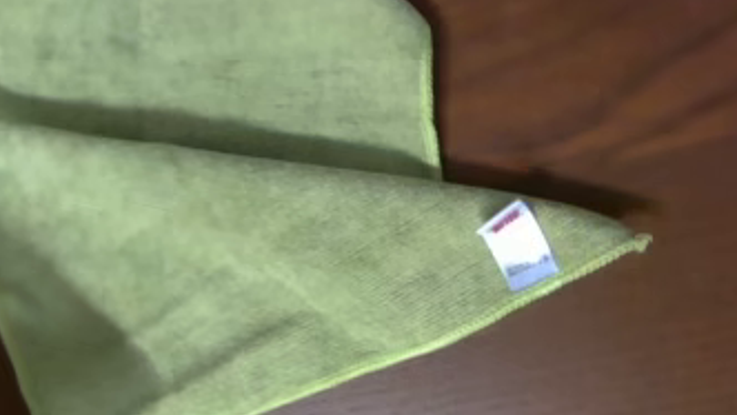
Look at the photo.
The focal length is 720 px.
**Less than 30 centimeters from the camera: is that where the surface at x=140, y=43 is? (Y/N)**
N.

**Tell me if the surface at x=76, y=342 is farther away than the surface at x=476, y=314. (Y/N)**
Y.

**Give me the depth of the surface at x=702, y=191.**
29.7 centimeters.

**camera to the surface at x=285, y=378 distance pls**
33.4 centimeters.

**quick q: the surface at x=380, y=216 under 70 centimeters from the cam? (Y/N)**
Y.

